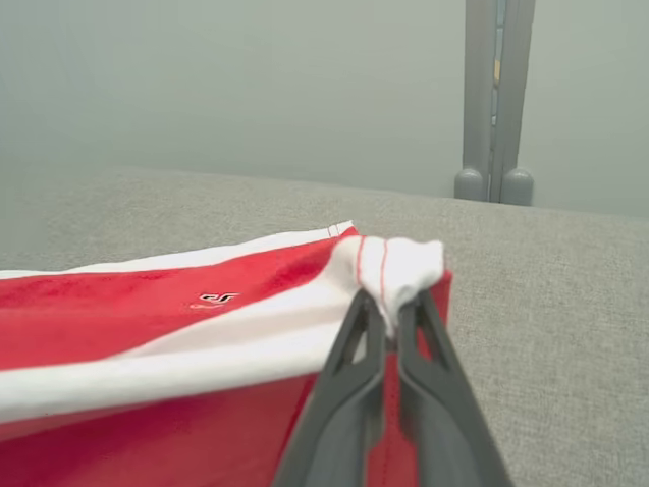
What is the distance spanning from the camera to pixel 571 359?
242mm

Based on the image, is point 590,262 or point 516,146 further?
point 516,146

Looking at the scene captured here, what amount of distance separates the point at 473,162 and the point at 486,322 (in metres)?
0.456

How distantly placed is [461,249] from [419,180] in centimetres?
41.1

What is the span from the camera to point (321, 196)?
427 millimetres

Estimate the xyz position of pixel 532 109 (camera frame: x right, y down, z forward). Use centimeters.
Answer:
(26.1, -16.8, 61.5)

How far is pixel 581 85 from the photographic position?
22.60 inches

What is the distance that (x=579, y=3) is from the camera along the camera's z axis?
529mm

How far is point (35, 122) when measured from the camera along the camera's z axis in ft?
3.171

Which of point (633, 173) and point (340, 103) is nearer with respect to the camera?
point (633, 173)

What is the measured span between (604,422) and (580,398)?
15 millimetres

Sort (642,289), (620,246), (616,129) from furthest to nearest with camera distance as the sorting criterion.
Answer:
(616,129), (620,246), (642,289)

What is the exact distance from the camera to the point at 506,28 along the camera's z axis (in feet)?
1.876

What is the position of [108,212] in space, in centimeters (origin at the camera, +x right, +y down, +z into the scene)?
(-17.9, -2.6, 44.0)

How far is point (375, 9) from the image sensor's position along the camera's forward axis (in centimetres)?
61.8

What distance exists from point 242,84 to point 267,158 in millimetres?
117

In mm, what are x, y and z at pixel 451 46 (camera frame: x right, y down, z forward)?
(156, -240, 608)

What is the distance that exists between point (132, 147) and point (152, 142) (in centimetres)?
4.7

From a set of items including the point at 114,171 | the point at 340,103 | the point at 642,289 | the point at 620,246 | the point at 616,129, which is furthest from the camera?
the point at 340,103

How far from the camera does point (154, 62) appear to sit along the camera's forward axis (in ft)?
2.576

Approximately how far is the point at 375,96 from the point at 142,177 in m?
0.331

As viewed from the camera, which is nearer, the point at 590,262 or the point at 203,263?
the point at 590,262

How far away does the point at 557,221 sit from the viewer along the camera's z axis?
355 mm
